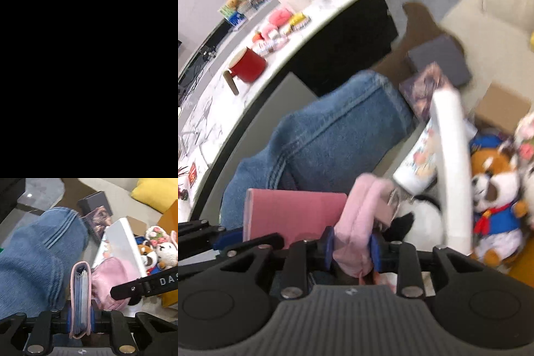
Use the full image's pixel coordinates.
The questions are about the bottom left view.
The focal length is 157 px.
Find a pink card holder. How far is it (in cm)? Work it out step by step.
Location: (80, 294)
Opposite edges: (79, 338), (81, 261)
Size in the image = sqrt((81 - 79)**2 + (338 - 261)**2) = 77 px
Real size ~ 7.0 cm
Depth = focal length * real size / size in the image = 157 * 7.0 / 77 = 14.3 cm
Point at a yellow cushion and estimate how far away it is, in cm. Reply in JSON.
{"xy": [169, 183], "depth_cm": 47.8}
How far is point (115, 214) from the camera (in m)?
0.455
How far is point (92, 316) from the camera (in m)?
0.114
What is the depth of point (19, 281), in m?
0.165
